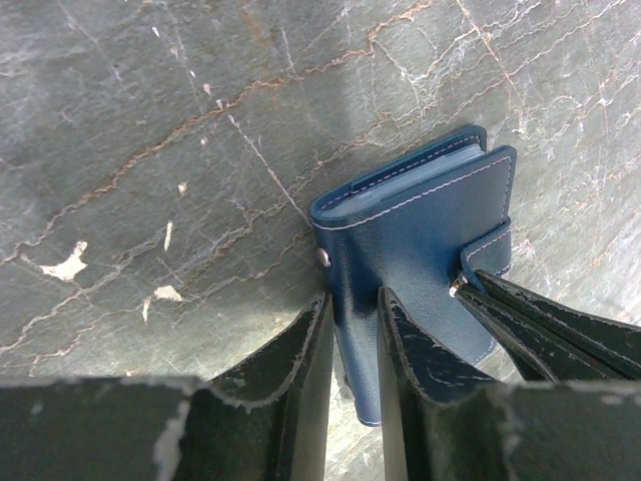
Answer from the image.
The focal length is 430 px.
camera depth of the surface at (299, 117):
12 cm
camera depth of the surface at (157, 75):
10 cm
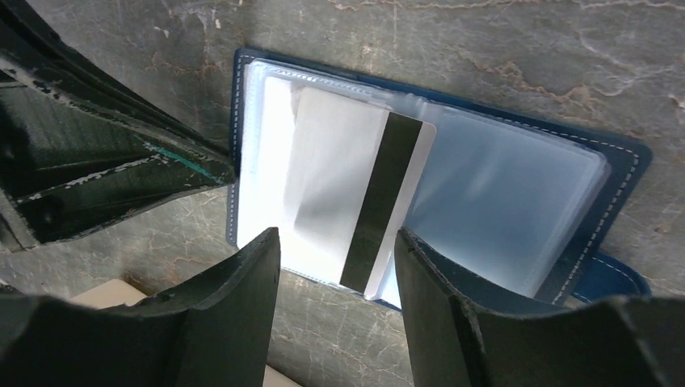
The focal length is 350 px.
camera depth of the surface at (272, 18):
14 cm
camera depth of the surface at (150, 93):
18 cm
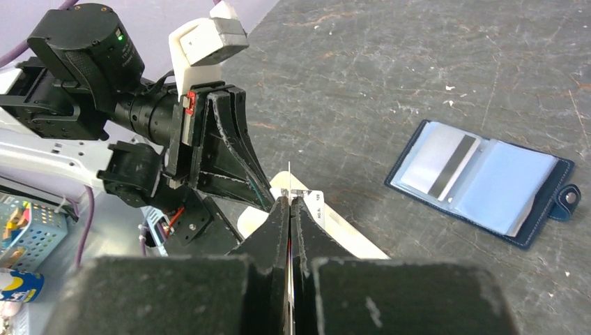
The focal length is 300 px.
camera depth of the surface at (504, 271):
29 cm
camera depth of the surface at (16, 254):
65 cm
